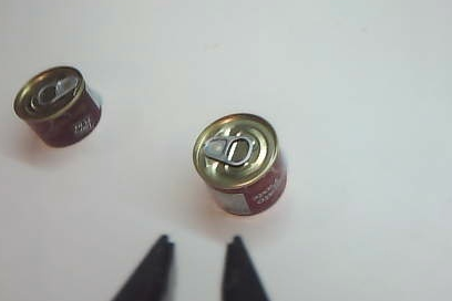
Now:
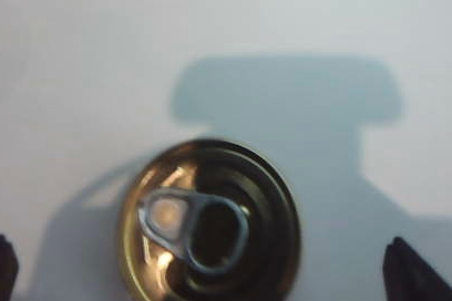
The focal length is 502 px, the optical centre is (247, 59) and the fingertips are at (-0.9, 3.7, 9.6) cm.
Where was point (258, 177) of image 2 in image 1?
[260, 129]
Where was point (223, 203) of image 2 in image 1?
[242, 138]
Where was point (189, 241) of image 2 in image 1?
[226, 154]
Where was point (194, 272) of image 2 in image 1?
[229, 166]
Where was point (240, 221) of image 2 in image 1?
[250, 144]
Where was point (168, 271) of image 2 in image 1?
[217, 168]
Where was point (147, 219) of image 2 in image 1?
[207, 149]
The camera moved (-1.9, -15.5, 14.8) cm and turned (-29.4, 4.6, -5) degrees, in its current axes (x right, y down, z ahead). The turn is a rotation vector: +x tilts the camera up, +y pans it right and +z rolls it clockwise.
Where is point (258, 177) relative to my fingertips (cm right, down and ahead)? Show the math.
In image 1: (260, 129)
Lens distortion: small
With the camera's turn undone = (260, 129) rotated by (29.4, -4.6, 5) degrees = (224, -139)
Disparity in y = -139 - 177 = -316 px
Pixels from centre = -139 - 59 = -198 px
Depth = (focal length · move down - pixels from centre · move ahead) / disparity = (502 · (-15.5) - (-198) · 14.8) / (-316) = (-7781 - (-2930.4)) / (-316) = -4850.6 / (-316) = 15.4 cm
Right of the camera = (x - centre x) · depth / focal length = (258 - 247) · 15.4 / 502 = 0.3 cm
Down from the camera = (y - centre y) · depth / focal length = (177 - 59) · 15.4 / 502 = 3.6 cm
From the fingertips = (right, down, depth) - fingertips = (0.3, 3.6, 15.4) - (-0.9, 3.7, 9.6) = (1.2, -0.1, 5.8) cm
Between the fingers? no
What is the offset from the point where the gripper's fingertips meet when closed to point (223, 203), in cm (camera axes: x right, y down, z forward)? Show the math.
In image 1: (242, 138)
Lens distortion: small
With the camera's turn undone = (242, 138) rotated by (29.4, -4.6, 5) degrees = (204, -131)
Disparity in y = -131 - 203 = -334 px
Pixels from centre = -131 - 59 = -190 px
Depth = (focal length · move down - pixels from centre · move ahead) / disparity = (502 · (-15.5) - (-190) · 14.8) / (-334) = (-7781 - (-2812)) / (-334) = -4969 / (-334) = 14.9 cm
Right of the camera = (x - centre x) · depth / focal length = (223 - 247) · 14.9 / 502 = -0.7 cm
Down from the camera = (y - centre y) · depth / focal length = (203 - 59) · 14.9 / 502 = 4.3 cm
From the fingertips = (right, down, depth) - fingertips = (-0.7, 4.3, 14.9) - (-0.9, 3.7, 9.6) = (0.2, 0.6, 5.3) cm
Between the fingers? no
